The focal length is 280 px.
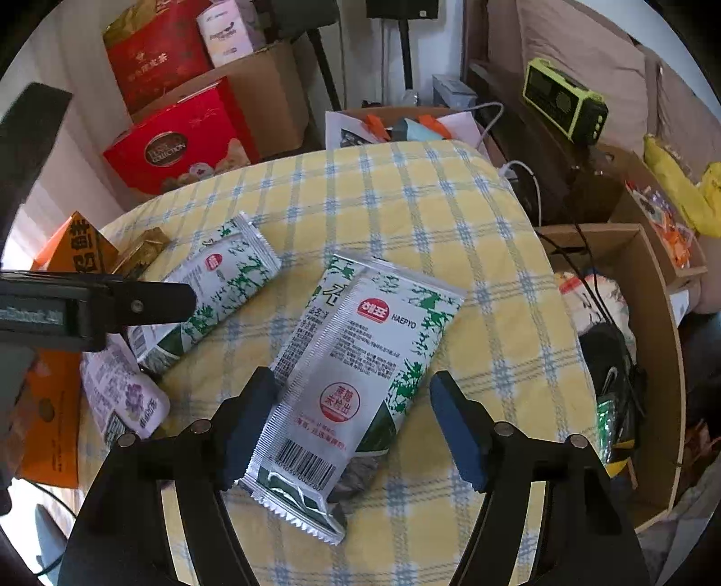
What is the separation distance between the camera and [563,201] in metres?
0.286

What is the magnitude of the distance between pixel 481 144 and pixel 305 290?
0.579 meters

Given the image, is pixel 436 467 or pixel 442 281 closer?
pixel 436 467

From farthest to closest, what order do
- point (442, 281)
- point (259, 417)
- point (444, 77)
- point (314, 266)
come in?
point (444, 77) → point (314, 266) → point (442, 281) → point (259, 417)

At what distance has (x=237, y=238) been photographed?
0.179m

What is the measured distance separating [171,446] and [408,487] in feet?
0.328

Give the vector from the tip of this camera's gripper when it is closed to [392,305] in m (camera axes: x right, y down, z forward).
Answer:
(0.018, -0.034, 0.007)

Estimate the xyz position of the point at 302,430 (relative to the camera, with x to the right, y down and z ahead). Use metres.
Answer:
(-0.022, 0.057, 0.109)

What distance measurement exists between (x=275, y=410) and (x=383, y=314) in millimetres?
68

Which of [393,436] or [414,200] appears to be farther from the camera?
[414,200]

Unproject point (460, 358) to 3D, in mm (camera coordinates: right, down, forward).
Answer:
(54, 30, 130)

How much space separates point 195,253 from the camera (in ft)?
0.576

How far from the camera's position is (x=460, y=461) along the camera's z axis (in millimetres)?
76

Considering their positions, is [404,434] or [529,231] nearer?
[404,434]

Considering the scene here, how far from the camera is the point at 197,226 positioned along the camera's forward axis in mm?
216

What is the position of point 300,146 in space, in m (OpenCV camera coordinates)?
(-0.128, -0.366, 0.585)

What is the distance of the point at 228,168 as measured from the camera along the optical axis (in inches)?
19.98

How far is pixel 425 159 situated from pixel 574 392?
20.8cm

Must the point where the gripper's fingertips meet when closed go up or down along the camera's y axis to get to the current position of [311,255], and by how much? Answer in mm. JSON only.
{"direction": "up", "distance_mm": 65}

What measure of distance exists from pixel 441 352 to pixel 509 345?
0.126ft

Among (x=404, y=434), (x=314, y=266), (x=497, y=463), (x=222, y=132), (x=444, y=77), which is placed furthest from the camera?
(x=444, y=77)

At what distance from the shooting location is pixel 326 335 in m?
0.131

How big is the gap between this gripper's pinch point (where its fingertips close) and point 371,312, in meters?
0.031

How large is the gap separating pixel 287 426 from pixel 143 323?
0.253 feet

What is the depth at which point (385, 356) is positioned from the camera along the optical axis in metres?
0.123

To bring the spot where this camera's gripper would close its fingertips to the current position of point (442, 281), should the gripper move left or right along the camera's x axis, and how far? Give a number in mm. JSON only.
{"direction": "right", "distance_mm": 49}

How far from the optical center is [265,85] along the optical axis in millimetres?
427
